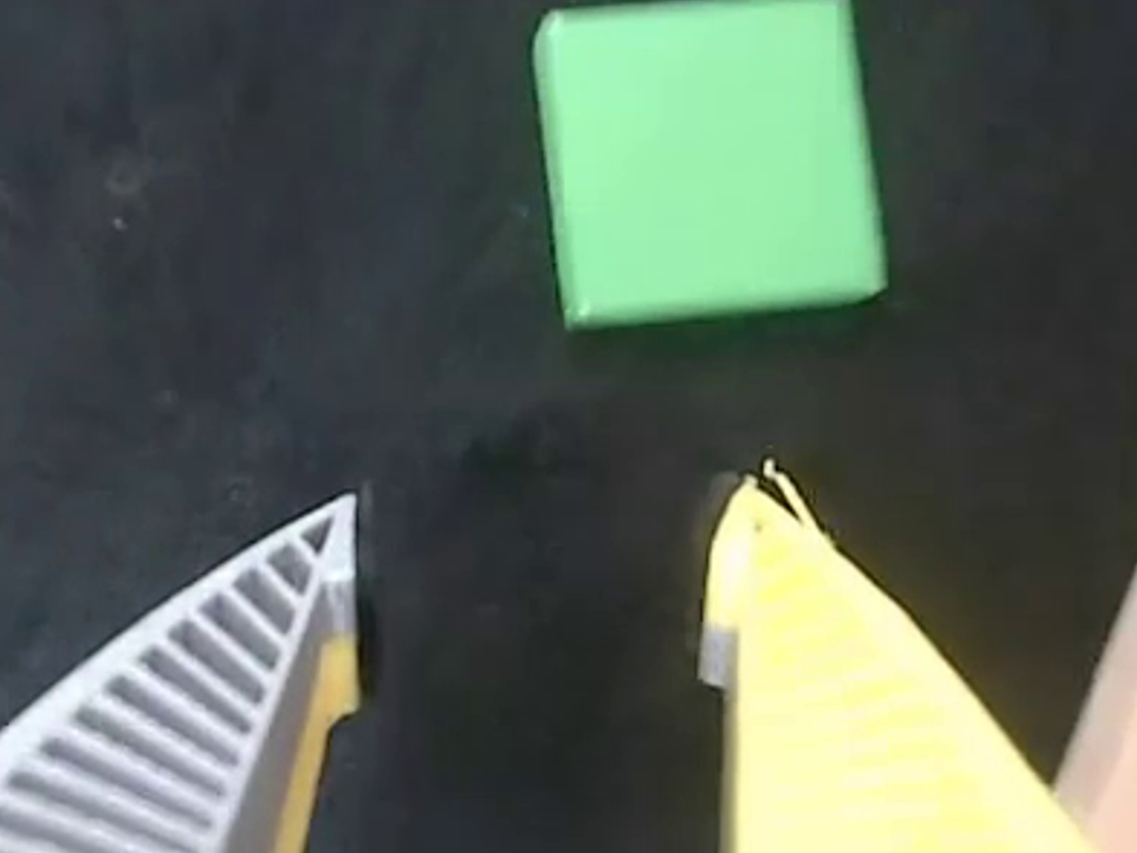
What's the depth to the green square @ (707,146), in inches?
about 5.7 inches

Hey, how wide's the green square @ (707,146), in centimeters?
about 3.6 centimeters

